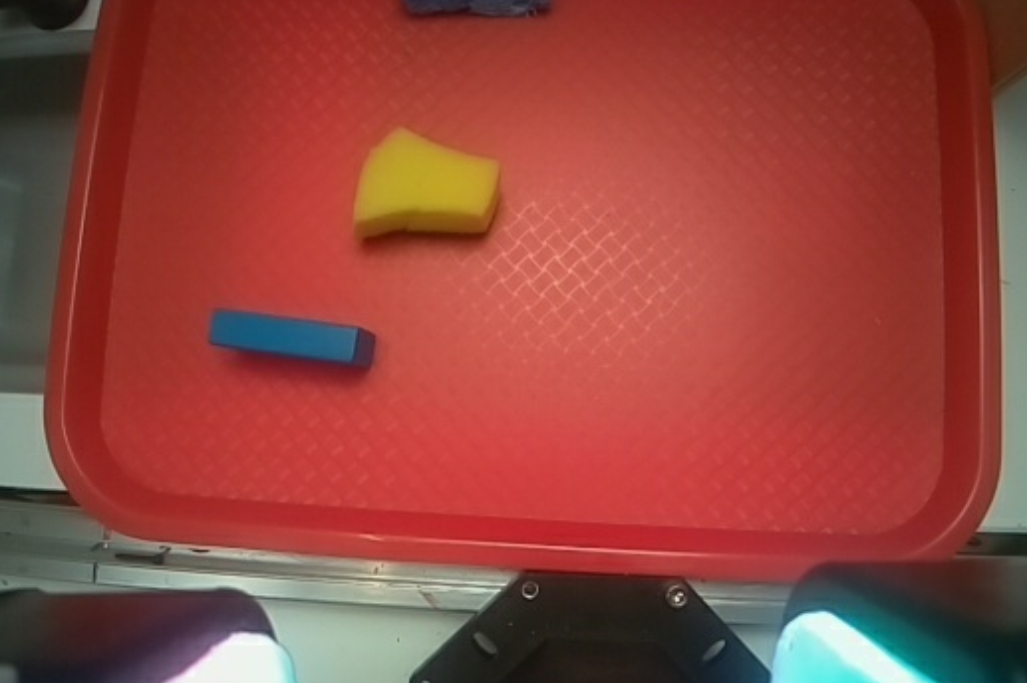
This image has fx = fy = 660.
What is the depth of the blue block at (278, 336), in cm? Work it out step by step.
Actual span ≈ 6.6 cm
Endpoints: (212, 327), (373, 349)
Apparent span = √((373 - 212)² + (349 - 327)²) = 162 px
Distance from the camera = focal length · actual span / apparent span = 660 · 6.6 / 162 = 26.9 cm
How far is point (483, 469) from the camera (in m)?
0.286
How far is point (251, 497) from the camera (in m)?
0.288
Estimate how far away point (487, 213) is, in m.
0.274
